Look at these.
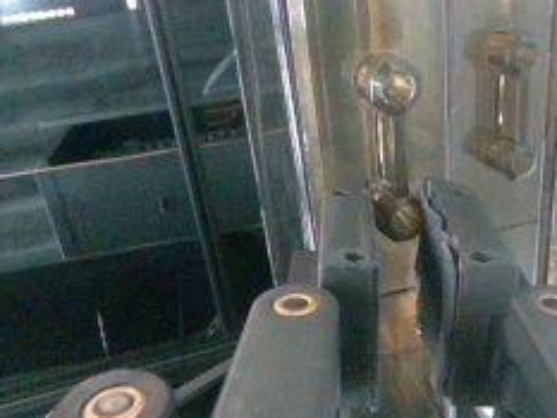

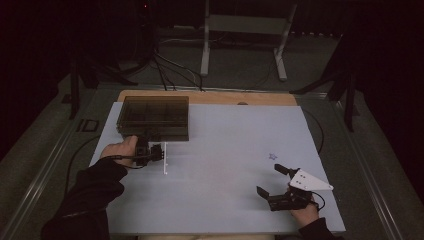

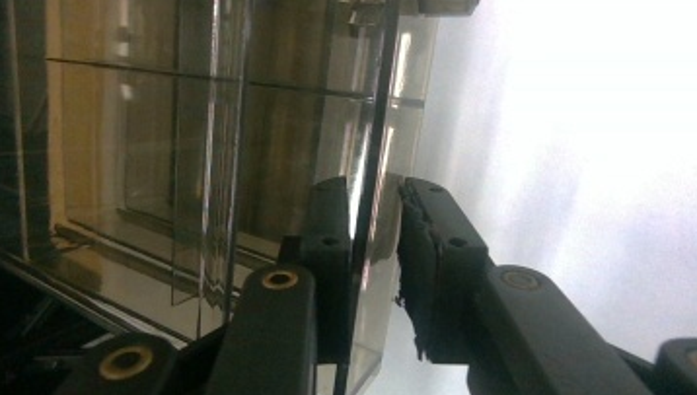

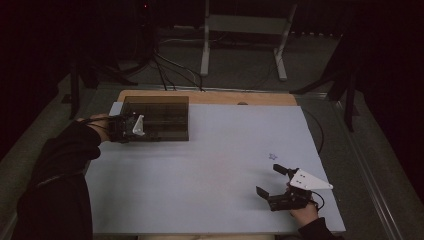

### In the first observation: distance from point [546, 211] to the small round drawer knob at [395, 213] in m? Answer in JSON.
{"answer_m": 0.064}

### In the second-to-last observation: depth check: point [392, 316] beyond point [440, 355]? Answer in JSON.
{"answer": true}

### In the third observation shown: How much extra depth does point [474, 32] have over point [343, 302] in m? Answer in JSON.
{"answer_m": 0.087}

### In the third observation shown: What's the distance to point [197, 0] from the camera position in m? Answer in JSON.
{"answer_m": 0.177}

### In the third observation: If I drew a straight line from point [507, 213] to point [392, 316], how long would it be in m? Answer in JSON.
{"answer_m": 0.073}

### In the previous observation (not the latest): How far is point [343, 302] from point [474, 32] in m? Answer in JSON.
{"answer_m": 0.130}

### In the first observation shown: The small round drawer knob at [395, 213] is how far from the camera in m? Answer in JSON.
{"answer_m": 0.104}

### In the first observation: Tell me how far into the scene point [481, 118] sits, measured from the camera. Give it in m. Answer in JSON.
{"answer_m": 0.118}

